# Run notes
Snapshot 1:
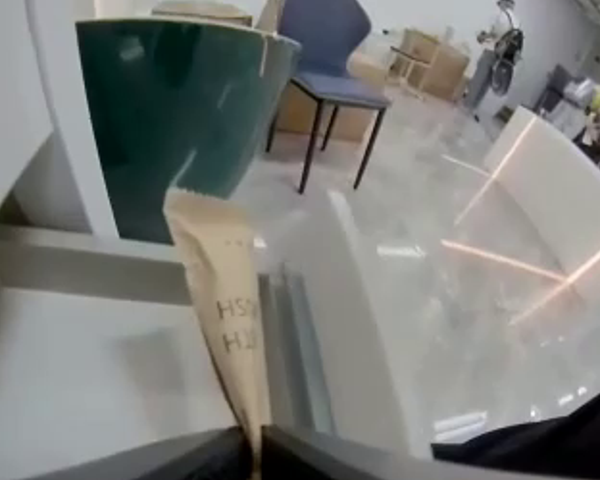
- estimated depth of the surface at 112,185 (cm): 44.7
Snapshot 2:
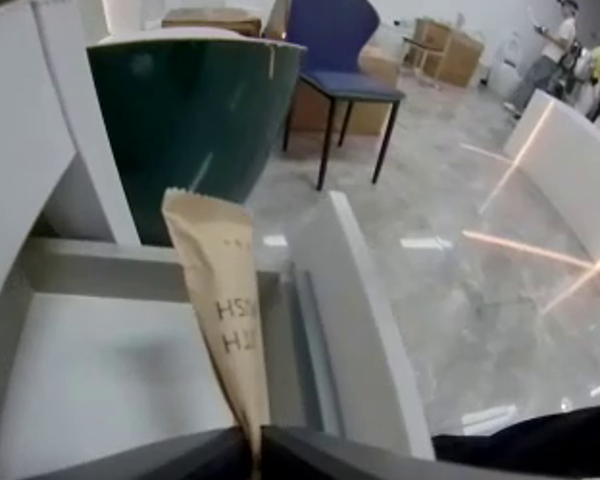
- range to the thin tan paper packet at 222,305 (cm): 10.4
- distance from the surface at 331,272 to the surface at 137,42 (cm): 30.5
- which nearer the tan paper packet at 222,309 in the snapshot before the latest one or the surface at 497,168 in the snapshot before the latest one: tan paper packet at 222,309 in the snapshot before the latest one
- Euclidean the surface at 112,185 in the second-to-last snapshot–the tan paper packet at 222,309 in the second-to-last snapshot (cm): 47.2
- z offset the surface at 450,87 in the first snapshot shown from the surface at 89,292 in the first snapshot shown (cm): 335.3
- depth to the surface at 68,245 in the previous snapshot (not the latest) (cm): 14.9
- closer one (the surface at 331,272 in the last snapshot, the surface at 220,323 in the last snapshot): surface at 220,323 in the last snapshot
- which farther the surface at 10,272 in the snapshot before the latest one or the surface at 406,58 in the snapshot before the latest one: surface at 406,58 in the snapshot before the latest one
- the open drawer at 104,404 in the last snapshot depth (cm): 15.1
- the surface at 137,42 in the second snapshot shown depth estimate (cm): 25.5
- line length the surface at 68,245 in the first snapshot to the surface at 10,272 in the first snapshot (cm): 6.1
